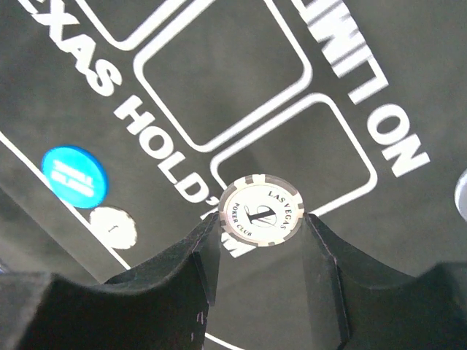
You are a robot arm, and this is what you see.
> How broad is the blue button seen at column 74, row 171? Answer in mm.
51
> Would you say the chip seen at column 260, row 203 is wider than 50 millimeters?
no
